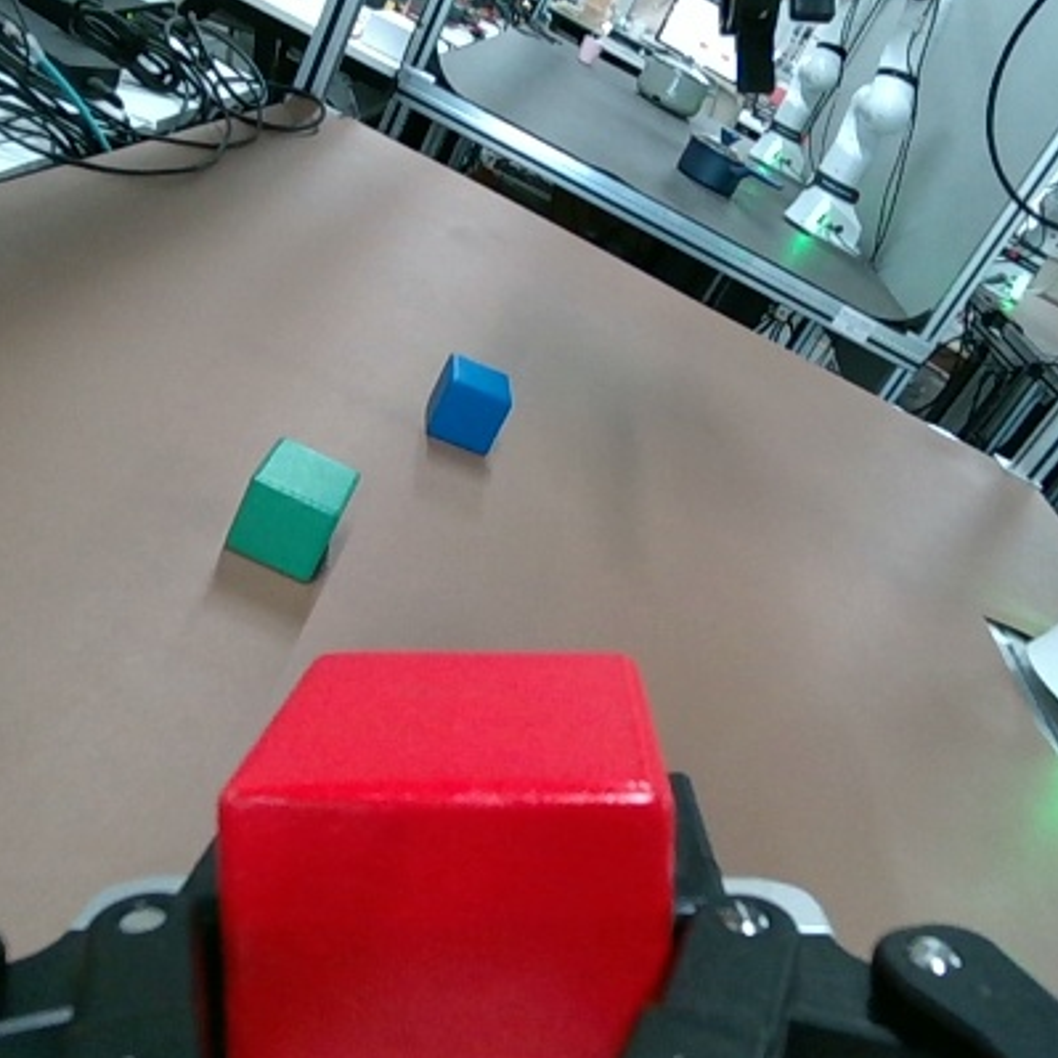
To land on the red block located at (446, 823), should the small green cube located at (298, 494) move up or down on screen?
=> down
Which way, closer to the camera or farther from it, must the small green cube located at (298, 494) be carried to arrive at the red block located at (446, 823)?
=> closer
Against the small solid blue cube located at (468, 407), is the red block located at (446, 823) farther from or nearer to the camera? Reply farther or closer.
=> closer
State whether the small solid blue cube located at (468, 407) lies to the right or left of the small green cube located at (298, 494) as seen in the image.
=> right
